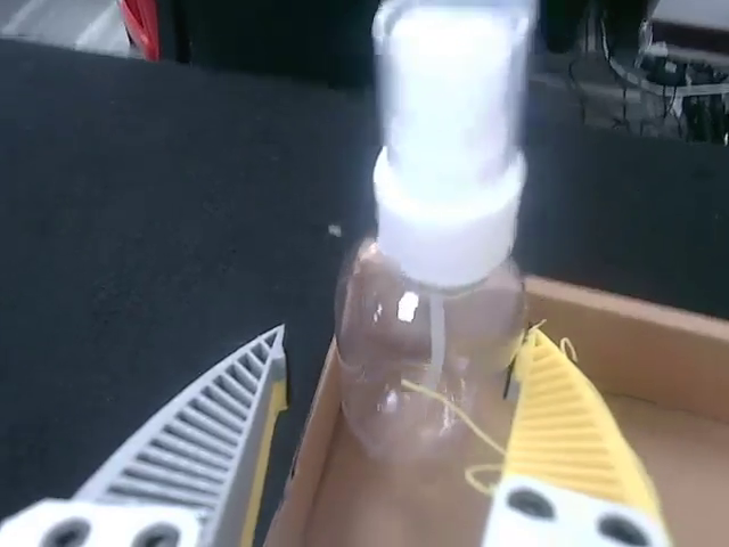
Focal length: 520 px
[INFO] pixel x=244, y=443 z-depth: 9.4 cm.
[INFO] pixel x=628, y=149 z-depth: 25.8 cm.
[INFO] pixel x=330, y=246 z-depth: 22.9 cm.
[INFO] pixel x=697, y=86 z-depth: 143.4 cm.
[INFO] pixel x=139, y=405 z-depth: 19.1 cm.
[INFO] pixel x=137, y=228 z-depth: 23.6 cm.
